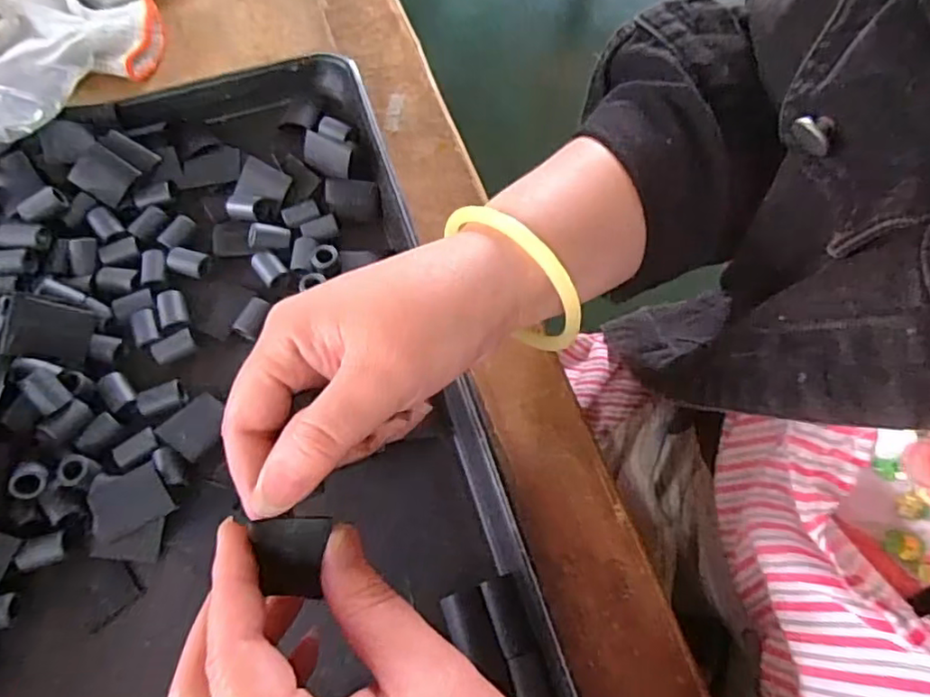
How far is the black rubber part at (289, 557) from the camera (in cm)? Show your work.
Opposite edges: (246, 526), (332, 526)
True size ≈ 2.9 cm
Apparent size = 332 − 246 = 86 px
Focal length ≈ 620 px
Distance = focal length × true size ÷ apparent size = 620 × 2.9 ÷ 86 = 20.9 cm
